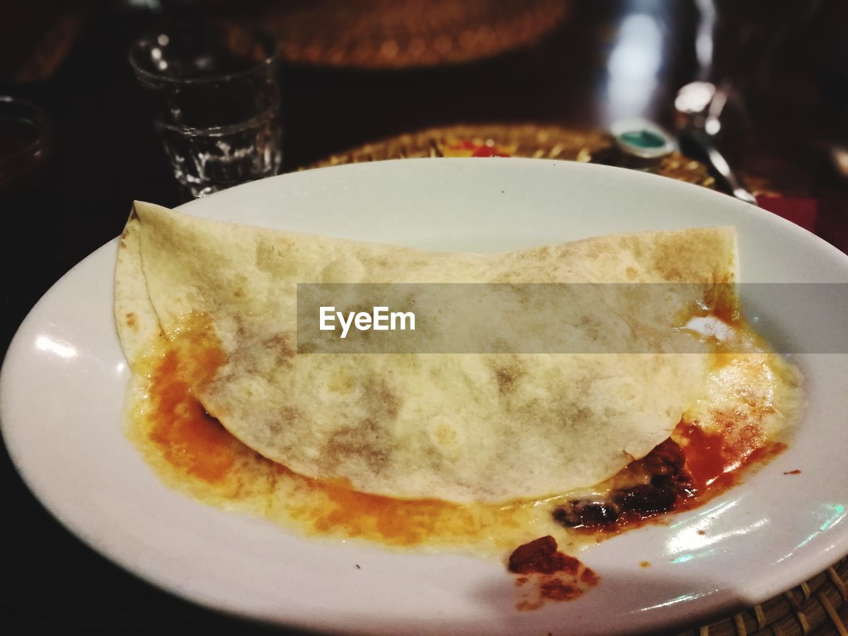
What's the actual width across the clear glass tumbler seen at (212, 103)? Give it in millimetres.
80

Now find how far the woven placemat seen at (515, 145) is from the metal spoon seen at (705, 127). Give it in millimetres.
122

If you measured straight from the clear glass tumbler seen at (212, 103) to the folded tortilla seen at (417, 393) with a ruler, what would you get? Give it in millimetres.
201

